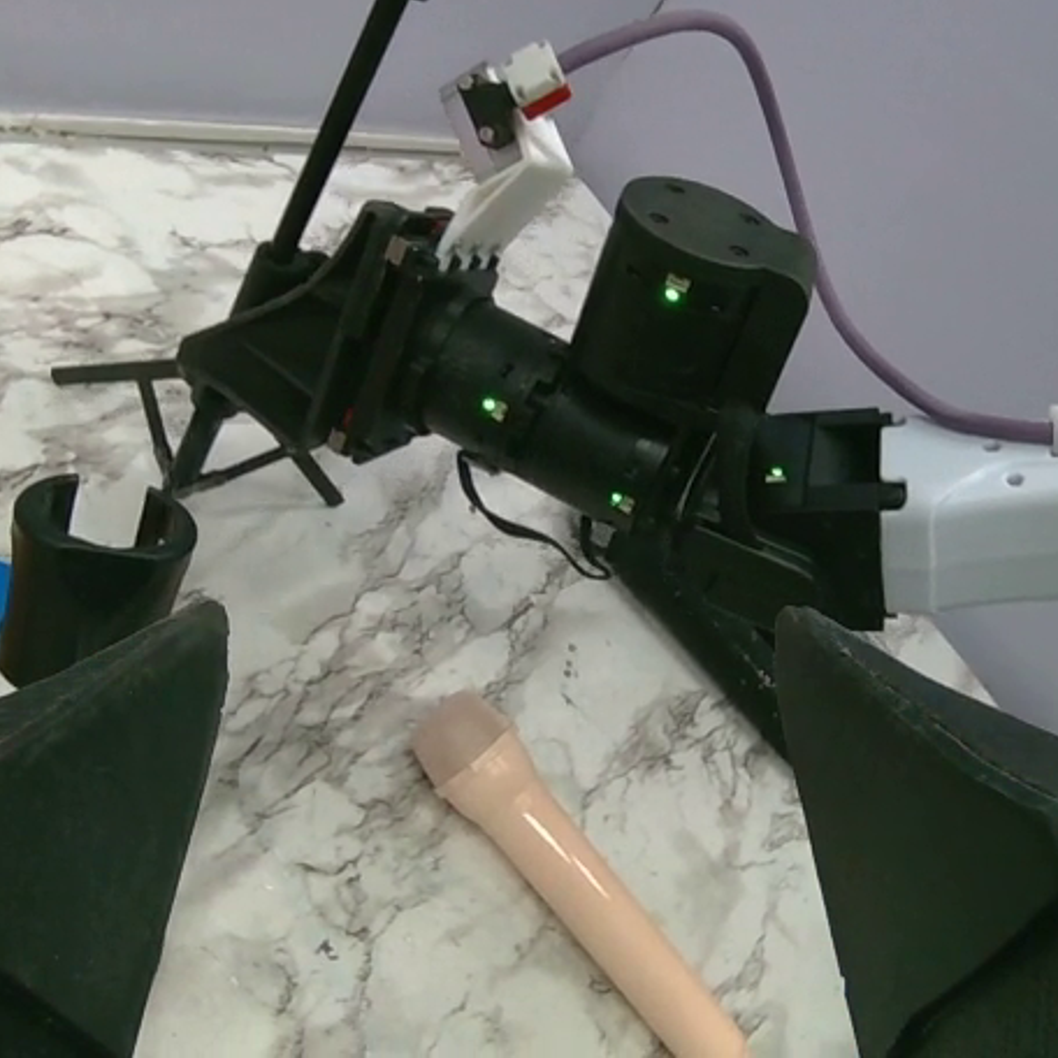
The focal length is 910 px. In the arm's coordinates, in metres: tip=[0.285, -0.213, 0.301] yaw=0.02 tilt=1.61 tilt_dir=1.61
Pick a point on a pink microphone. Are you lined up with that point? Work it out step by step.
Pink microphone: at (469, 750)
Spot straight below the gripper: (136, 1019)
Gap right in the image ~ 0.108 m
Gap up in the image ~ 0.115 m
Image right, in the arm's axes = (cos(yaw), sin(yaw)) = (cos(0.02), sin(0.02)) = (1.000, 0.020)
Image up, in the arm's axes = (-sin(yaw), cos(yaw)) = (-0.020, 1.000)
Move = gap right * image right + gap up * image up = 0.108 * (1.000, 0.020) + 0.115 * (-0.020, 1.000) = (0.106, 0.117) m
Target = tip + move = (0.285, -0.213) + (0.106, 0.117) = (0.391, -0.096) m
Length of the move = sqrt(0.106**2 + 0.117**2) = 0.158 m
Lined up (within 0.02 m)? 0.158 >= 0.02, so no
